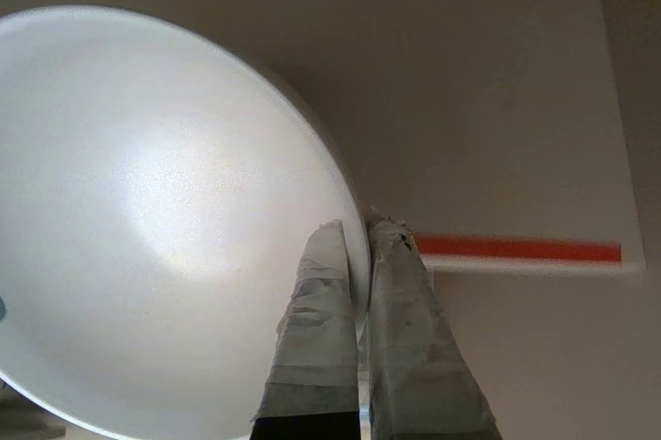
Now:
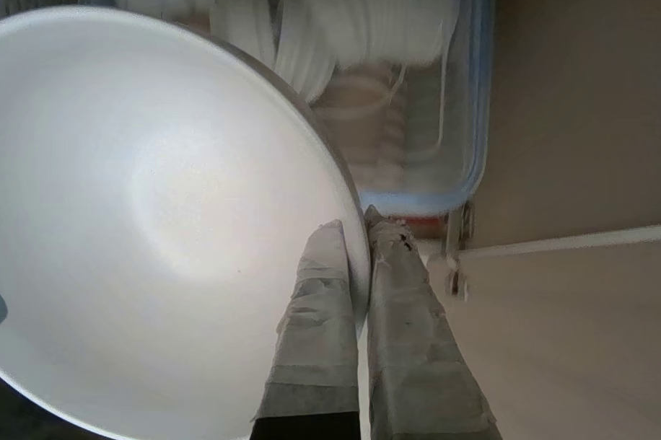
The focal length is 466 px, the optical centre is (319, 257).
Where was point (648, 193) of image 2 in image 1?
[582, 435]
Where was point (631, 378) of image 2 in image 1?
out of view
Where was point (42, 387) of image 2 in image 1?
moved
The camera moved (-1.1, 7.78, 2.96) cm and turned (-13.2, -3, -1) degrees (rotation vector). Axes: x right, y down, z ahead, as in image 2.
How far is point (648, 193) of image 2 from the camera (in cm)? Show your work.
Same point in image 1: (582, 435)
Lens distortion: small
With the camera's turn undone = (582, 435) rotated by (13.2, 3, 1) degrees = (596, 328)
Shift in y = 328 - 193 = 135 px
Pixels from centre = 328 - 257 = 71 px
Depth = (focal length * move down - pixels from centre * move ahead) / shift = (466 * 7.78 - 71 * 2.96) / 135 = (3625.48 - 210.16) / 135 = 3415.32 / 135 = 25.3 cm
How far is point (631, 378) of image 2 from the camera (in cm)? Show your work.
Same point in image 1: out of view, so can't triangulate
Estimated depth: about 25.6 cm
